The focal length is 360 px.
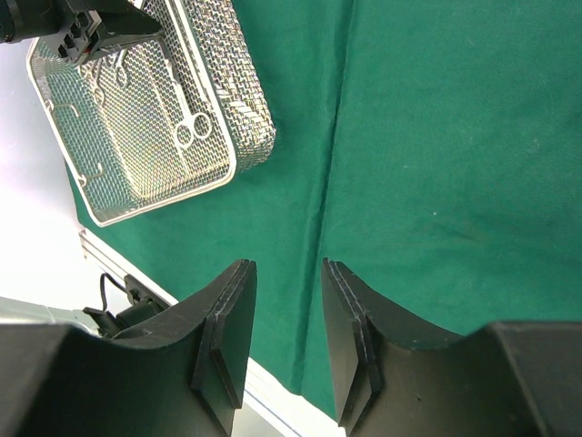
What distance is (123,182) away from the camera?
1.805ft

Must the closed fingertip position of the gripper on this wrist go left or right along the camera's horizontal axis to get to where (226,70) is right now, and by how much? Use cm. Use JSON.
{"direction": "left", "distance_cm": 4.8}

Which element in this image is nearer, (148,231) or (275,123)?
(275,123)

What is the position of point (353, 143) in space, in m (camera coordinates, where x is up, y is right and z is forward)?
(0.059, 0.051, 0.286)

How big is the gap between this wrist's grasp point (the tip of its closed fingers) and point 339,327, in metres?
0.051

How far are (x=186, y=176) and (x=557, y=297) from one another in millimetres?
386

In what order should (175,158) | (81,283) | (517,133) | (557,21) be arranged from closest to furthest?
(557,21), (517,133), (175,158), (81,283)

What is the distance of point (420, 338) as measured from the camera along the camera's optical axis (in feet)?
0.219

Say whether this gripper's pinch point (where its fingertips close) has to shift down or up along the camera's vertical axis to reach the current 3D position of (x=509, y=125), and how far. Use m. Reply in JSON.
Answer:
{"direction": "up", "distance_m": 0.074}

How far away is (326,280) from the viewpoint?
133mm

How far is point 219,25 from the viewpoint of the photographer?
0.959ft

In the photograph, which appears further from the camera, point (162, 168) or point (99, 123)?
point (99, 123)

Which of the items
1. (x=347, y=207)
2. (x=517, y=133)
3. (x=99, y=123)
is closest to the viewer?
(x=517, y=133)

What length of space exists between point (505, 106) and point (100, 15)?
1.113 feet

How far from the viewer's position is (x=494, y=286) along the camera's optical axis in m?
0.252

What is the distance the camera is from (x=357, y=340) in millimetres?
76

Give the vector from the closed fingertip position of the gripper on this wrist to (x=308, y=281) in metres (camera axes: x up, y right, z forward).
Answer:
(-0.048, 0.023, 0.222)

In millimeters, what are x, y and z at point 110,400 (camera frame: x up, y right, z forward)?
(-21, -20, 41)

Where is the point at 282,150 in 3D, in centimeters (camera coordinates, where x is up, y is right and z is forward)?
(6.2, -0.6, 33.5)

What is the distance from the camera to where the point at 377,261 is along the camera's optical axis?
12.17 inches

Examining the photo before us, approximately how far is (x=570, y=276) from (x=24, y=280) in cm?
91.1

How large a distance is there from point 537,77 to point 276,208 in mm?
236

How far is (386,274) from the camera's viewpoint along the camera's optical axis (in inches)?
12.14

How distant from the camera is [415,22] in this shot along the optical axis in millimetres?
228

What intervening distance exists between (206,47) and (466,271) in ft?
0.856

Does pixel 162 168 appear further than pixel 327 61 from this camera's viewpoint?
Yes

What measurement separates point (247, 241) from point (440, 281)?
0.706 ft
